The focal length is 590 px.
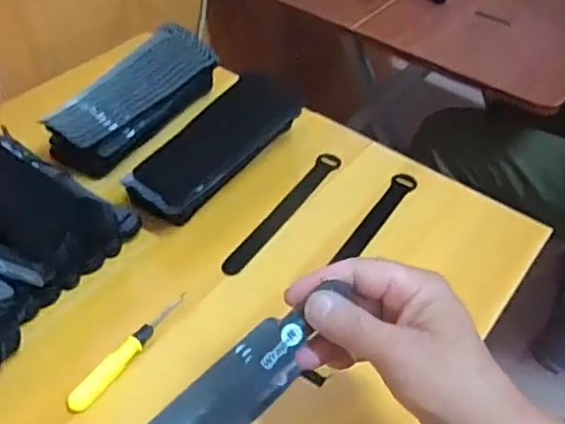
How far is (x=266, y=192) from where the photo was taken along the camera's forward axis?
0.63 m

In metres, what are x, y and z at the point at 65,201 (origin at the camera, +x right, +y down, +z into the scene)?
(-0.182, -0.009, 0.496)

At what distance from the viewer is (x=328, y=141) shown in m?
0.66

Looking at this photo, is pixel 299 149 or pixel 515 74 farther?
pixel 515 74

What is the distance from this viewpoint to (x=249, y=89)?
35.92 inches

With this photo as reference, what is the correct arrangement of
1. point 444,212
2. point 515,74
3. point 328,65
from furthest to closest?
point 328,65 > point 515,74 > point 444,212

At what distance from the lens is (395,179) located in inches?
24.87

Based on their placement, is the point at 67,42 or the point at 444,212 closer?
the point at 444,212

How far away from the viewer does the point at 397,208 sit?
2.063ft

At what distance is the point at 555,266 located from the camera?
100.5cm

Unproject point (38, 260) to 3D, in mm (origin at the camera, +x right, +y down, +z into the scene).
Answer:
(-197, 39, 475)

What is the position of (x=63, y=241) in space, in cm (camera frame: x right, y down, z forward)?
(-18.1, 2.4, 48.7)

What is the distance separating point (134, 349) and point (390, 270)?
238mm

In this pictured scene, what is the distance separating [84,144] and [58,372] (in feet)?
0.70

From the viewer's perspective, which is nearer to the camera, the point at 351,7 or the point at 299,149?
the point at 299,149

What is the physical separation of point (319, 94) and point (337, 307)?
697 millimetres

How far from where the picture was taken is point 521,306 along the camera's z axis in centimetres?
105.6

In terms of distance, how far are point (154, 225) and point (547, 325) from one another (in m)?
0.78

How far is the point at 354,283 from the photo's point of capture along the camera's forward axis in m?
0.34

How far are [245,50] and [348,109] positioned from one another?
0.20 metres

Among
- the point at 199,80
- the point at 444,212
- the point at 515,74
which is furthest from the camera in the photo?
the point at 515,74

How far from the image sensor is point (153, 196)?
533mm

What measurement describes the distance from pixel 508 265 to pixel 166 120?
0.40 metres
